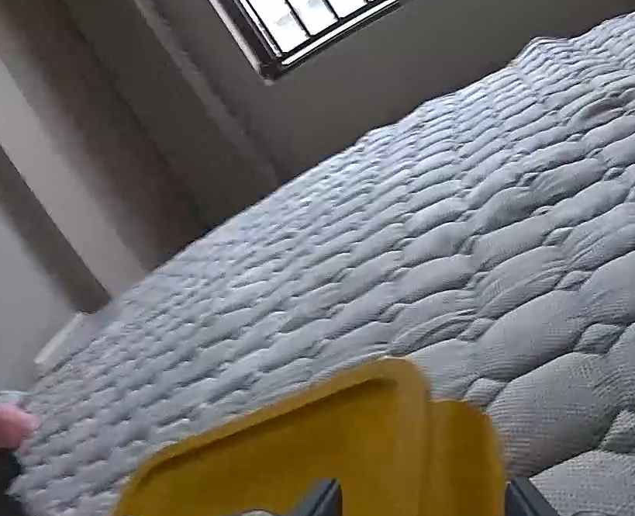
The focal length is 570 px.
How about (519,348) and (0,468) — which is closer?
(519,348)

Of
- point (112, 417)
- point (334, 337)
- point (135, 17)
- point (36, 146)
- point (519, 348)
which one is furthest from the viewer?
point (135, 17)

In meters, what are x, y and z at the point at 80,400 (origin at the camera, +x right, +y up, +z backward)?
(-0.404, -0.220, -0.890)

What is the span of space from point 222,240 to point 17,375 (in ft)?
2.413

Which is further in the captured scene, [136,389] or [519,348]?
[136,389]

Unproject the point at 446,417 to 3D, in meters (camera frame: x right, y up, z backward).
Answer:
(0.042, -0.052, -0.179)

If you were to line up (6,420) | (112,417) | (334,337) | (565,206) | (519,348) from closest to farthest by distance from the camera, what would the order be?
(519,348) → (565,206) → (334,337) → (112,417) → (6,420)

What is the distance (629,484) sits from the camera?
0.627 feet

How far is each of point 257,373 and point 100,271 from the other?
1416mm

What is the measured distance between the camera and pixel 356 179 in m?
0.964

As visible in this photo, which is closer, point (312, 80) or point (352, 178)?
point (352, 178)

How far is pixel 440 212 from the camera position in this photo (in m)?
0.593

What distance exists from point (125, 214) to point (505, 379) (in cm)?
193.2

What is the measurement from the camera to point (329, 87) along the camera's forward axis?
2123 millimetres

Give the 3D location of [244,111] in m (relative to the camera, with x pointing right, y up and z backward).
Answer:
(-0.298, 0.581, -2.230)

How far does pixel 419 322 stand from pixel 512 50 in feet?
5.851

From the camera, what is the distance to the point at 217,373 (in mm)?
588

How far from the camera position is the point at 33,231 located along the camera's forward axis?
5.569ft

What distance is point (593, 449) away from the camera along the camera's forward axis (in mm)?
223

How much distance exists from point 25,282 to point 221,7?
124.1 centimetres

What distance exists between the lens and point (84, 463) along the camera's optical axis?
0.625 metres

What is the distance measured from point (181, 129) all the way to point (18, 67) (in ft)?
2.346

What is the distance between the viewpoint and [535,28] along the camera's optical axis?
1.842 metres
